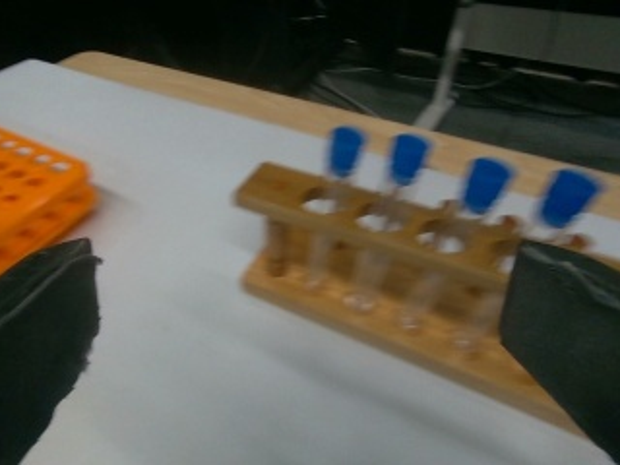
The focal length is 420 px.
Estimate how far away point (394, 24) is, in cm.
149.8
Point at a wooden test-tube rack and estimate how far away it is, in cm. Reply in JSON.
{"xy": [278, 188], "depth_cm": 22.5}
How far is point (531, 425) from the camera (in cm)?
21.2
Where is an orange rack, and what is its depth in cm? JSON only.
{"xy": [0, 192], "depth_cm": 29.6}
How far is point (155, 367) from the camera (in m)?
0.25
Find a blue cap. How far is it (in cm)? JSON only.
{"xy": [574, 188], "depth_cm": 15.4}
